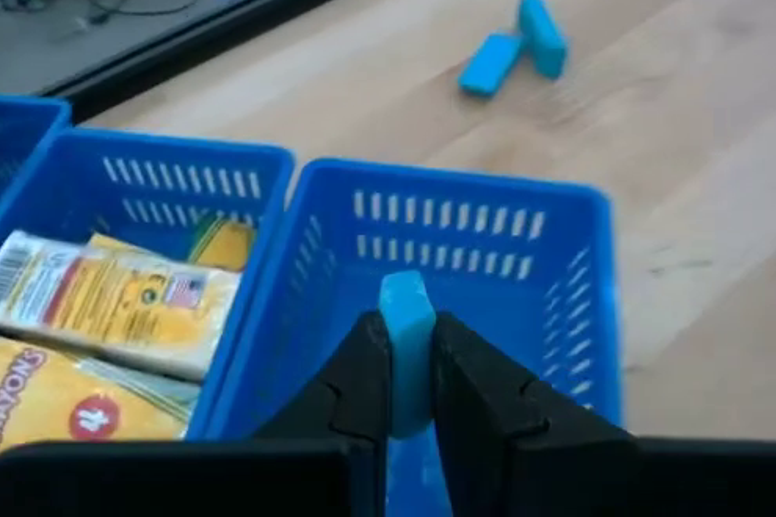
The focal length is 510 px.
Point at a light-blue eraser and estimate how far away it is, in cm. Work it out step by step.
Position in the image: (405, 306)
Edge pixels: (403, 271), (418, 430)
Size in pixels = √((418 - 403)² + (430 - 271)²) = 160 px
True size ≈ 3.2 cm
Distance = focal length × true size / size in pixels = 510 × 3.2 / 160 = 10.2 cm
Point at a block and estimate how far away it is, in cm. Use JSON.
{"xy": [536, 25], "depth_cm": 29.3}
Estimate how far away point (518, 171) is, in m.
0.26
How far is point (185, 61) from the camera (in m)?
0.33
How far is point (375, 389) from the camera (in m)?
0.07
